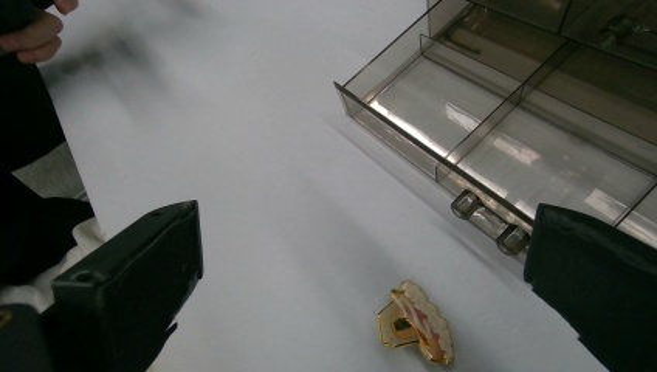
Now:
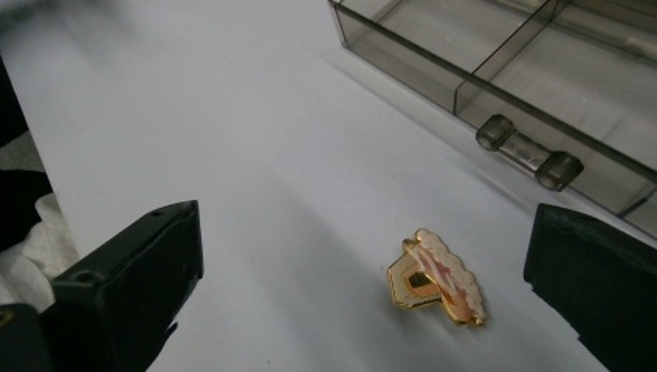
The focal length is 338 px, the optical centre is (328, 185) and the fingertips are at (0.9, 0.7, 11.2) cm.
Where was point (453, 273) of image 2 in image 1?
[429, 319]
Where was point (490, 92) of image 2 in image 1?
[460, 174]
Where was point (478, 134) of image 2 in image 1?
[452, 204]
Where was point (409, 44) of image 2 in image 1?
[396, 127]
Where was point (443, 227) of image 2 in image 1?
[424, 280]
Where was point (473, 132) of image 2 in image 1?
[451, 199]
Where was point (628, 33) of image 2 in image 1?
[579, 117]
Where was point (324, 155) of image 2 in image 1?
[328, 211]
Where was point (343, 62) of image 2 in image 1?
[347, 129]
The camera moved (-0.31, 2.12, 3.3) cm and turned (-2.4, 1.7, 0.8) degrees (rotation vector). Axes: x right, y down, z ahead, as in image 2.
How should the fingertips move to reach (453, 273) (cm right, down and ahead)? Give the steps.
Match in image 1: (429, 319)
Lens distortion: small
Without the rotation = (429, 319) rotated by (2.4, -1.7, -0.8) degrees = (418, 301)
Disparity in x = 418 - 453 = -35 px
Pixels from centre = 418 - 328 = 90 px
Depth = (focal length × move right - pixels from centre × move ahead) / disparity = (338 × (-0.31) - 90 × 3.3) / (-35) = (-104.78 - 297) / (-35) = -401.78 / (-35) = 11.5 cm
Right of the camera = (x - centre x) × depth / focal length = (453 - 328) × 11.5 / 338 = 4.3 cm
Down from the camera = (y - centre y) × depth / focal length = (273 - 185) × 11.5 / 338 = 3.0 cm
Offset = (right, down, depth) - fingertips = (4.3, 3.0, 11.5) - (0.9, 0.7, 11.2) = (3.4, 2.3, 0.3) cm
Is that point where the fingertips would close? no
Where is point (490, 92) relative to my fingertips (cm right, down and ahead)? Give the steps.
Match in image 1: (460, 174)
Lens distortion: small
Without the rotation = (460, 174) rotated by (2.4, -1.7, -0.8) degrees = (449, 158)
Disparity in y = 158 - 92 = 66 px
Pixels from centre = 158 - 185 = -27 px
Depth = (focal length × move down - pixels from centre × move ahead) / disparity = (338 × 2.12 - (-27) × 3.3) / 66 = (716.56 - (-89.1)) / 66 = 805.66 / 66 = 12.2 cm
Right of the camera = (x - centre x) × depth / focal length = (490 - 328) × 12.2 / 338 = 5.8 cm
Down from the camera = (y - centre y) × depth / focal length = (92 - 185) × 12.2 / 338 = -3.4 cm
Offset = (right, down, depth) - fingertips = (5.8, -3.4, 12.2) - (0.9, 0.7, 11.2) = (4.9, -4.1, 1.0) cm
Is that point where the fingertips would close? no
